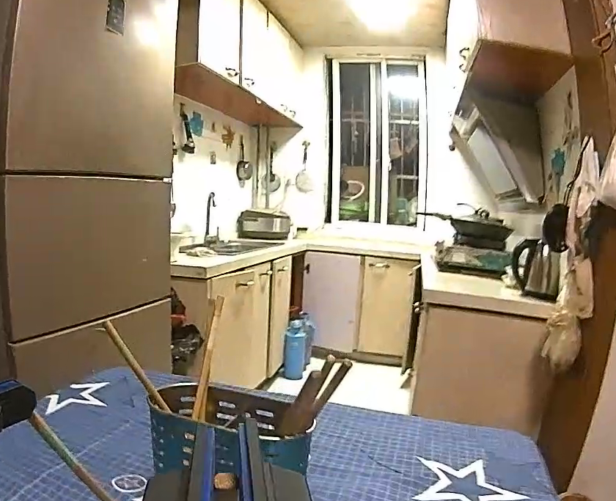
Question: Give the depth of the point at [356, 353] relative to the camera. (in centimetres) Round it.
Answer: 303 cm.

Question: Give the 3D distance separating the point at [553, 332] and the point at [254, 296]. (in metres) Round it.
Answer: 1.36 m.

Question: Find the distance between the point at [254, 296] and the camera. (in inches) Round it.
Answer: 84 in.

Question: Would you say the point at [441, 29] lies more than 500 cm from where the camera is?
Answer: No.

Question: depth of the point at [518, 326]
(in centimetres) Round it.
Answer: 139 cm.

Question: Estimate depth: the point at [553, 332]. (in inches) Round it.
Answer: 48 in.

